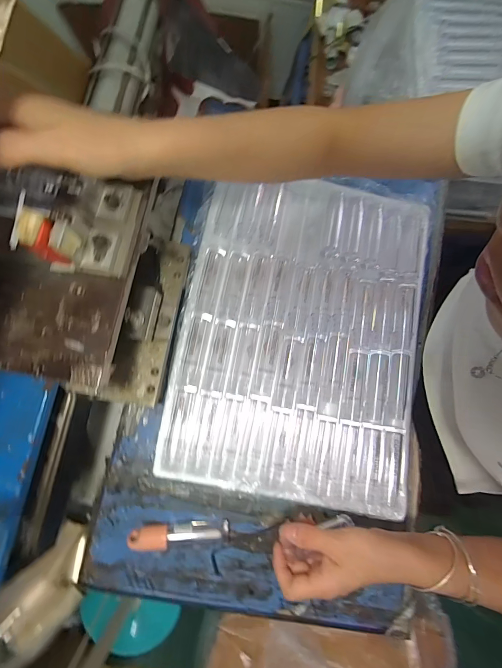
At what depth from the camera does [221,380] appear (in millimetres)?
389

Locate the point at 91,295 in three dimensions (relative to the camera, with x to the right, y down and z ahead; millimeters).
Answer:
(-135, -33, 273)

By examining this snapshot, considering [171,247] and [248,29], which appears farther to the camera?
[248,29]

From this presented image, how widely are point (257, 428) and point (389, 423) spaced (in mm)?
167

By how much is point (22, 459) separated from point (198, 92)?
1.725ft

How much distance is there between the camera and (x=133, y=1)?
401 millimetres

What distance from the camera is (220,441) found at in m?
0.378

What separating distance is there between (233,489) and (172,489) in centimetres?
8.7

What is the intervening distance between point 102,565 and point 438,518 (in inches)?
17.54

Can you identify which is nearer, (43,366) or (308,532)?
(43,366)

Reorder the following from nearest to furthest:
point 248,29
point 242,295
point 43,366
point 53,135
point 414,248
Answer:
point 53,135 < point 43,366 < point 242,295 < point 414,248 < point 248,29

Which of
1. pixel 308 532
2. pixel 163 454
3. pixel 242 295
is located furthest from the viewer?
pixel 242 295

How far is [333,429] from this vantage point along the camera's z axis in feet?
1.285

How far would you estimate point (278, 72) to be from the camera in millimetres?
948

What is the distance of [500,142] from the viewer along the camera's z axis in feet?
0.776

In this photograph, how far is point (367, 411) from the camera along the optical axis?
0.408 metres

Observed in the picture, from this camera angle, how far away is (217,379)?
15.30 inches

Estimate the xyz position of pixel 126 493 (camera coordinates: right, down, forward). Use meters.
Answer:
(-0.152, 0.195, 0.393)

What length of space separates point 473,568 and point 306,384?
22.9cm

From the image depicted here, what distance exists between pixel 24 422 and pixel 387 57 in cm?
79.6

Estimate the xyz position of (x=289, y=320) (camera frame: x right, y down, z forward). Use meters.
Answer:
(0.049, -0.018, 0.409)

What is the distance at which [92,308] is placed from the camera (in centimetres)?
27.0

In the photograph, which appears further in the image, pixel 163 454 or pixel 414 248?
pixel 414 248
